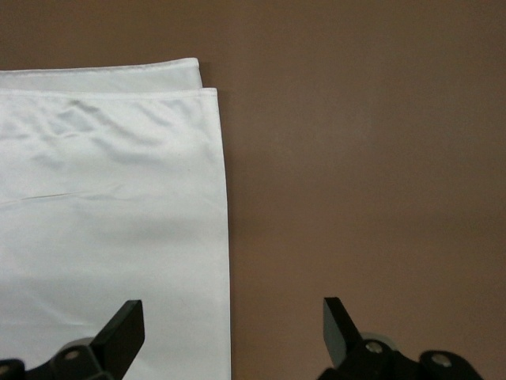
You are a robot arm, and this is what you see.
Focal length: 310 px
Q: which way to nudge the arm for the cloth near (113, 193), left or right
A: left
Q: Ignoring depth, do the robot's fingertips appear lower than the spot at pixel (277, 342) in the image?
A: no
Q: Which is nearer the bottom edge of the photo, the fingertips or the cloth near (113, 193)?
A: the fingertips
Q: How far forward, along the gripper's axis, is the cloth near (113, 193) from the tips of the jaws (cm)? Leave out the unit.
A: 27
